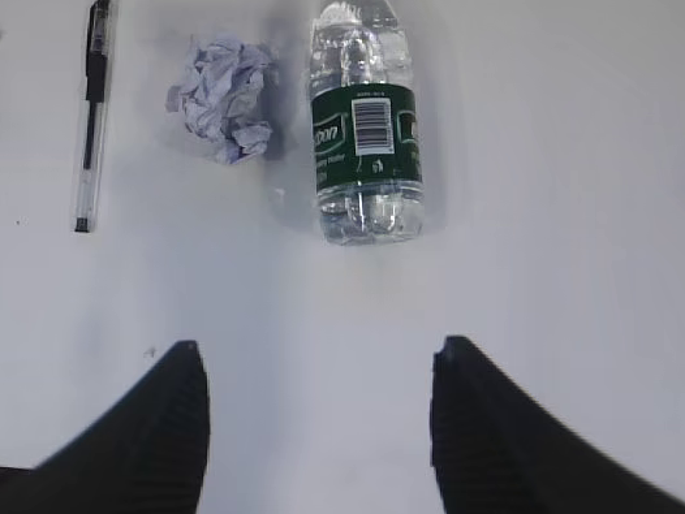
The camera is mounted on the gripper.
The distance from the crumpled waste paper at (223, 99) to the spot at pixel (572, 263) is 0.230m.
Comparing how far the spot at pixel (52, 141) and the crumpled waste paper at (223, 99) are from the camera, the farther is the spot at pixel (52, 141).
In camera coordinates, the spot at pixel (507, 385) has a depth of 0.100m.
The scene depth at the spot at pixel (423, 332) is 0.393m.
